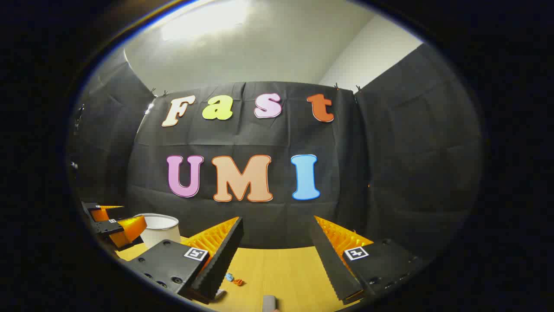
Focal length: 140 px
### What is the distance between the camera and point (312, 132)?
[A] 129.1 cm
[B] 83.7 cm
[B] 83.7 cm

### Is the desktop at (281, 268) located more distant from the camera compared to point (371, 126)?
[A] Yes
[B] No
[B] No

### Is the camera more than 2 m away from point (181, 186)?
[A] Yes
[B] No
[B] No

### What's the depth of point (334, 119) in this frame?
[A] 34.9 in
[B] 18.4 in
[A] 34.9 in

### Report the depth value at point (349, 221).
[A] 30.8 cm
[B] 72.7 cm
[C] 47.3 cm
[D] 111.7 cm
[B] 72.7 cm

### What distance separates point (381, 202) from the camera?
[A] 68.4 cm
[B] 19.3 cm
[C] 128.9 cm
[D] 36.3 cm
[A] 68.4 cm

